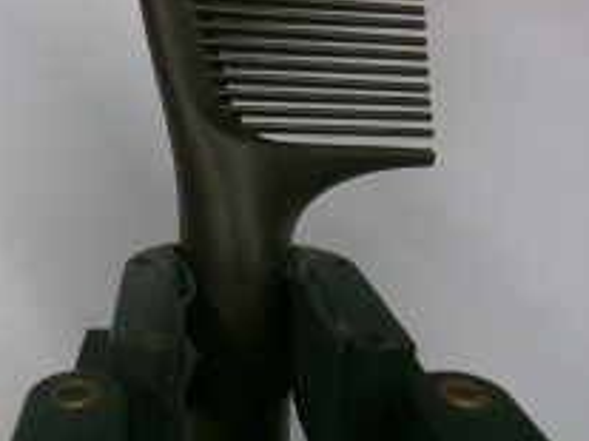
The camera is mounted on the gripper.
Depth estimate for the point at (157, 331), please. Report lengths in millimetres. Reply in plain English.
The z-distance from the camera to the point at (157, 331) is 67 millimetres.
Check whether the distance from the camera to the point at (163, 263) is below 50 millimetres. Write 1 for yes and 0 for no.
0
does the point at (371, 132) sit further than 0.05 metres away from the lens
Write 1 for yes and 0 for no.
1
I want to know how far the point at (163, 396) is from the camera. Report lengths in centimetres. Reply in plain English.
The depth of the point at (163, 396) is 6.5 centimetres.
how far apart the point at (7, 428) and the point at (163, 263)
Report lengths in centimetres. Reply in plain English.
The distance from the point at (7, 428) to the point at (163, 263) is 9.4 centimetres.
